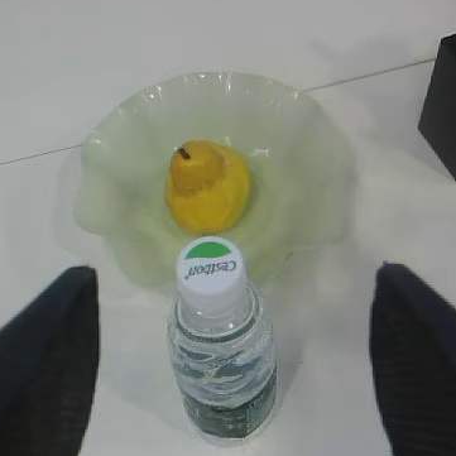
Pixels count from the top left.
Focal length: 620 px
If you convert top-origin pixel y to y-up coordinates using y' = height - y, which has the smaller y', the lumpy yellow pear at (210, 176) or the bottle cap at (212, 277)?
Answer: The bottle cap.
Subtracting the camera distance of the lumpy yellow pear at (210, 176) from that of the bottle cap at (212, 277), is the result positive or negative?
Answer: Negative.
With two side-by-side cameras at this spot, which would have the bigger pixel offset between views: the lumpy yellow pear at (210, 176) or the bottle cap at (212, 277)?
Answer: The bottle cap.
